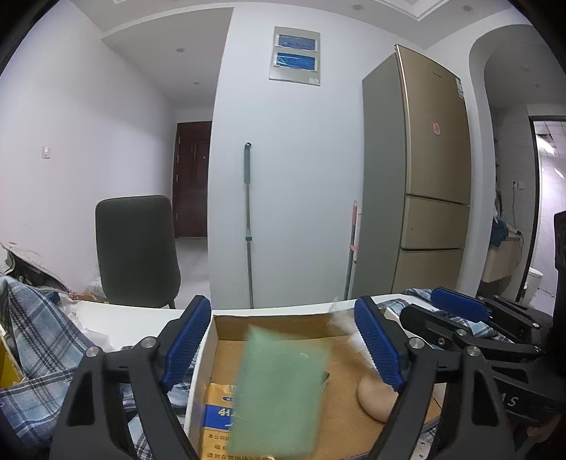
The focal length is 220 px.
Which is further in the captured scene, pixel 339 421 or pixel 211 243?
pixel 211 243

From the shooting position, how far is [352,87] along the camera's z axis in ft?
3.946

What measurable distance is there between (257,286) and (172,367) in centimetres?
133.6

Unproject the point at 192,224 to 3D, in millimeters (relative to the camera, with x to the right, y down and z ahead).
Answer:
(-1626, -103, 3724)

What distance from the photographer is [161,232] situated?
0.810 metres

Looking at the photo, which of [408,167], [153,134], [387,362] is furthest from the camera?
[153,134]

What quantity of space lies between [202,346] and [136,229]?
0.752 meters

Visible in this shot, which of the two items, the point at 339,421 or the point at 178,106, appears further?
the point at 178,106

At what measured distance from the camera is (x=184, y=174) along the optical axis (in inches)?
140.57

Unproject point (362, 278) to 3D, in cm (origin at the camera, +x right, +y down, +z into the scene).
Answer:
(50.1, 29.9, 128.6)

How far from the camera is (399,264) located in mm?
918

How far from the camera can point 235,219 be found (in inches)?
50.09

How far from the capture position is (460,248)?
3.125ft

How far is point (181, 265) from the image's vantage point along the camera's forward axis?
8.535 ft

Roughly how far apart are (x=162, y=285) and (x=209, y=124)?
11.240 ft

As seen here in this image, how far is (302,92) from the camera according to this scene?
1183 millimetres

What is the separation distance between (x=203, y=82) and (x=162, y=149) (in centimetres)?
126.0

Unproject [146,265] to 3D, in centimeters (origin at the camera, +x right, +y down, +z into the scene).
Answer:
(-57.6, 14.5, 78.7)

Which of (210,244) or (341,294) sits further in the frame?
(341,294)

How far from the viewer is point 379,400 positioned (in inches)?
5.62

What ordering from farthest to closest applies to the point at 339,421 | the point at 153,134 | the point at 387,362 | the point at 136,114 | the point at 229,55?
the point at 153,134
the point at 136,114
the point at 229,55
the point at 339,421
the point at 387,362

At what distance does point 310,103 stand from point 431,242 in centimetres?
106.3

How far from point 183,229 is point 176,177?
38.00 inches
